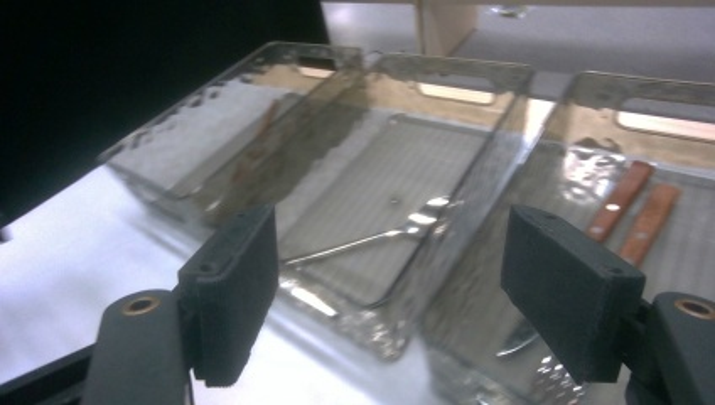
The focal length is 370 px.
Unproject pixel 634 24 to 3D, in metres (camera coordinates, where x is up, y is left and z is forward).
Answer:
(0.837, -1.307, 1.712)

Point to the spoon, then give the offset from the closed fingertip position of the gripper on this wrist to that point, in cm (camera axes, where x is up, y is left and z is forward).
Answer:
[380,235], offset (-2.2, -1.1, 20.2)

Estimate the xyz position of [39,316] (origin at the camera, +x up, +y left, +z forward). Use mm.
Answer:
(-104, 290, 332)

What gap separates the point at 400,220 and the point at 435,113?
0.152 meters

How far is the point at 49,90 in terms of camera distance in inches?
34.25

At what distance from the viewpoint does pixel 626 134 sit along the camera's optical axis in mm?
305

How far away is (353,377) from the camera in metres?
0.238

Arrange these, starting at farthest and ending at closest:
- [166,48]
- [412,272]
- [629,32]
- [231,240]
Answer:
[629,32]
[166,48]
[412,272]
[231,240]

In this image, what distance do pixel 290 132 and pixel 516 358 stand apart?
263 mm

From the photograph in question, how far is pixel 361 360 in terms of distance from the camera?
24.5 cm

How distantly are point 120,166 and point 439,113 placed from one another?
342 millimetres

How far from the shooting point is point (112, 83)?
0.987 metres

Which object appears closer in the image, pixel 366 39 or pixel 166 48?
pixel 166 48

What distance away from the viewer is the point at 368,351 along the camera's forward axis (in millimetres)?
245

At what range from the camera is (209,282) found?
0.065 metres

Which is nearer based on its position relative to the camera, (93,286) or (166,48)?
(93,286)

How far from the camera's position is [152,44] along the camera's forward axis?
3.490 ft

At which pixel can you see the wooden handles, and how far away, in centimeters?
(651,220), 26.3 centimeters

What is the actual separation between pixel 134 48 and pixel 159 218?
86.9 centimetres
